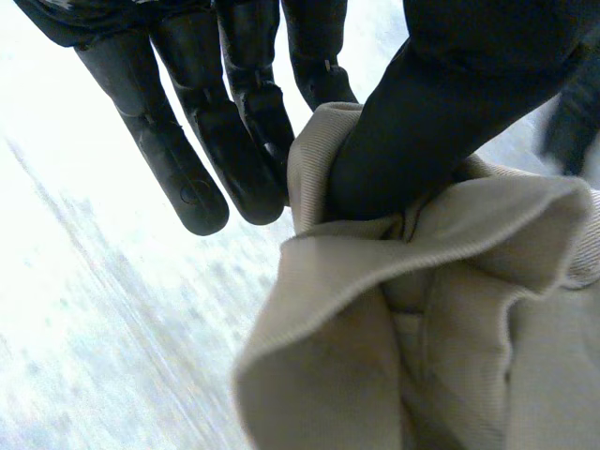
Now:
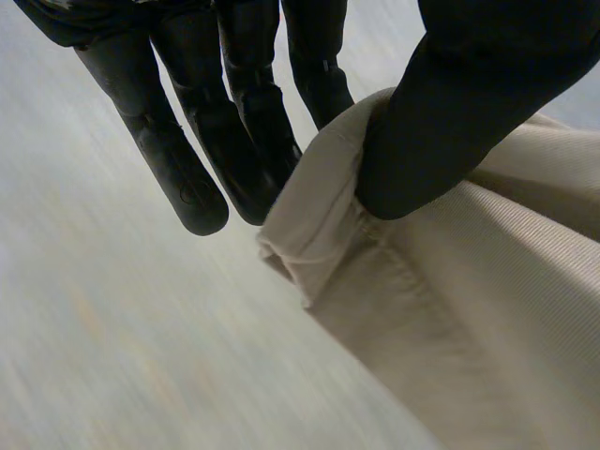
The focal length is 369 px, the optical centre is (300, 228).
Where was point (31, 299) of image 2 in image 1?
out of view
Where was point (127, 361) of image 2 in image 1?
out of view
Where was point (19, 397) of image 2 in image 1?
out of view
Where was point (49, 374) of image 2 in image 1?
out of view
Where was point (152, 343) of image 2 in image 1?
out of view
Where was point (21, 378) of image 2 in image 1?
out of view
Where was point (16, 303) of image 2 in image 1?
out of view
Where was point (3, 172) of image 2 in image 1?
out of view
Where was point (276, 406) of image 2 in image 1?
out of view
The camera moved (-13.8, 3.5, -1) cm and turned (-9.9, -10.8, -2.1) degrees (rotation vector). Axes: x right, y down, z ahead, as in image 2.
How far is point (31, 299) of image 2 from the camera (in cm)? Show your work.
Same point in image 1: out of view, so can't triangulate
Depth by eye ~ 53.7 cm
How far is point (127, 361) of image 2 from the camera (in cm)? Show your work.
Same point in image 1: out of view, so can't triangulate
Depth by eye ~ 53.1 cm
